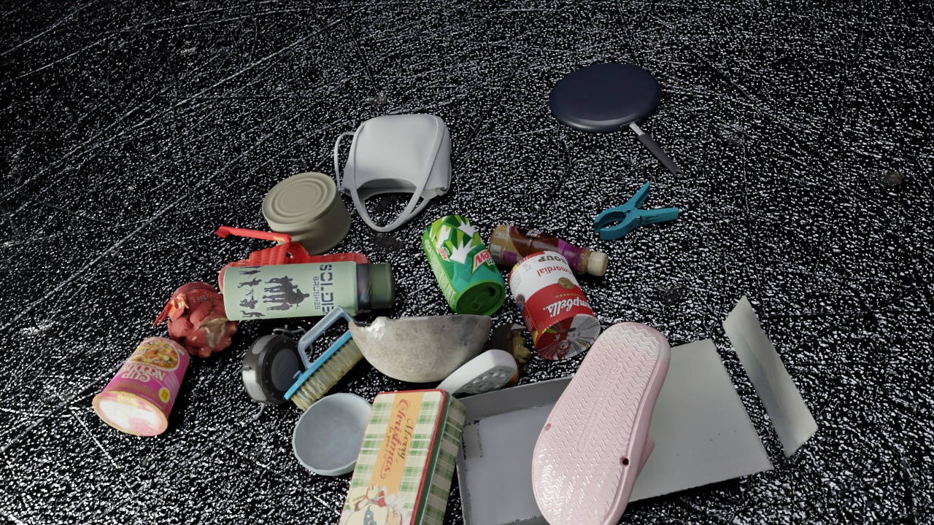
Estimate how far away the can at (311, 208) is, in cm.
109.6
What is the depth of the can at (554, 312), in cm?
87.3
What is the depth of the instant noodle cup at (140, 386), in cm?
91.2
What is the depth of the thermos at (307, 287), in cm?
95.0
